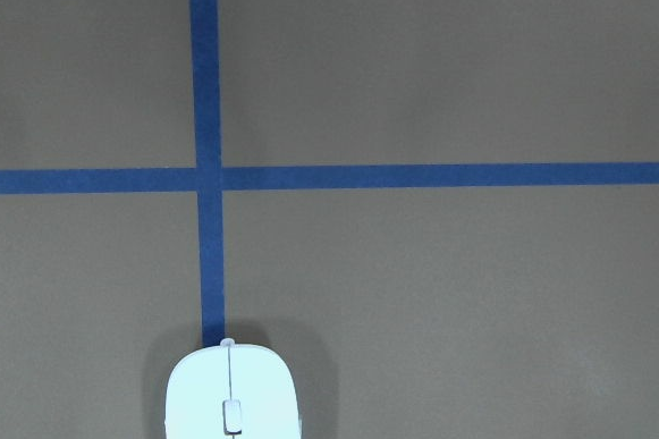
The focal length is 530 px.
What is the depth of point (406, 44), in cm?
20.3
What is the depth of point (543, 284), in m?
0.239
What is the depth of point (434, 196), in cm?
22.2
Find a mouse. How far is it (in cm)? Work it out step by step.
Location: (231, 393)
Edges: (167, 389), (294, 389)
Size in the image = 294 - 167 = 127 px
Real size ~ 5.3 cm
Depth = focal length * real size / size in the image = 530 * 5.3 / 127 = 22.1 cm
